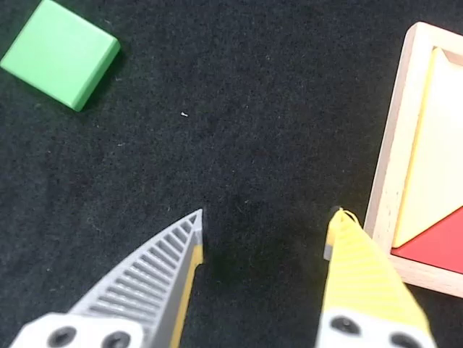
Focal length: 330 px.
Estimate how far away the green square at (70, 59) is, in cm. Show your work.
Real size: about 3.9 cm
Opposite edges: (21, 30), (101, 78)
Size in the image = sqrt((101 - 21)^2 + (78 - 30)^2) = 93 px
Distance = focal length * real size / size in the image = 330 * 3.9 / 93 = 13.8 cm
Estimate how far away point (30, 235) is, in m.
0.139
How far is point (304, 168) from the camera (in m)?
0.153
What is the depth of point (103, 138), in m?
0.146
